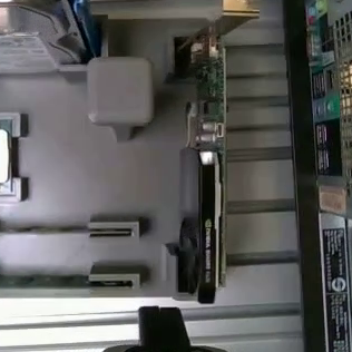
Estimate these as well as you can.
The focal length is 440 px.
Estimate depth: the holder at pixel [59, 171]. 32.0 cm.
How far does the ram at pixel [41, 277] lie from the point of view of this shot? 31.6 cm.
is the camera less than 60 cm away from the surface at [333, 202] Yes.
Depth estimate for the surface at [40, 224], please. 32.0 cm.
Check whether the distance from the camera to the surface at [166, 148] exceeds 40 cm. No.
